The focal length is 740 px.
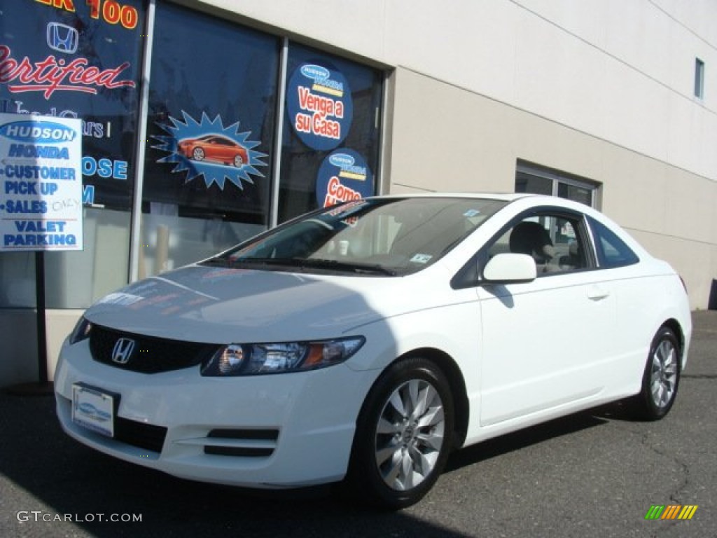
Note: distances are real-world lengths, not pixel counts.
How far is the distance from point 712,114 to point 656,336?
13489 mm

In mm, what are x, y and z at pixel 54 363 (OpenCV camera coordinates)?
(-2509, 778, 6090)

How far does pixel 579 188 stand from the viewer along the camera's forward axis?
12.7 meters

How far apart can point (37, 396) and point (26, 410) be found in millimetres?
417

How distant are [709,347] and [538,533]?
7.89m

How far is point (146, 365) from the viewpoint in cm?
315

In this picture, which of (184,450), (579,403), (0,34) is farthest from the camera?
(0,34)

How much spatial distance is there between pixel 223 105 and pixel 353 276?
4.34 metres

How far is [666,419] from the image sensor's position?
5.55 meters

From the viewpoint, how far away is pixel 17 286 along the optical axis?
6.13 m

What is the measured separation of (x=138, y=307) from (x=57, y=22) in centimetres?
387

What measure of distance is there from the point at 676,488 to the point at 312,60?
596cm

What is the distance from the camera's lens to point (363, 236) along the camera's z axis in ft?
14.4

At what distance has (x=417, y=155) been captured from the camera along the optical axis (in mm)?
9188

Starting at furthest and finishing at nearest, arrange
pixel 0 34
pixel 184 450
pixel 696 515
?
pixel 0 34
pixel 696 515
pixel 184 450

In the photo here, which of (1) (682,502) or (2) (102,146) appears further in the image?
(2) (102,146)

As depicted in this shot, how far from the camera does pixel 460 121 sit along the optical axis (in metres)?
9.77

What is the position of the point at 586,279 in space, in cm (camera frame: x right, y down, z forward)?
(141, 7, 456)

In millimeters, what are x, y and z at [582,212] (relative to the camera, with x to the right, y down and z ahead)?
(1492, -376, 4914)

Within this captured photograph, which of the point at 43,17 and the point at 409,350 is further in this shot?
the point at 43,17

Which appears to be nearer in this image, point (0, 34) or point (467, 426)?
point (467, 426)

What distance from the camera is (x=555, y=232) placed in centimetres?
476

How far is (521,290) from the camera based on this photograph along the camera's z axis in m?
4.05
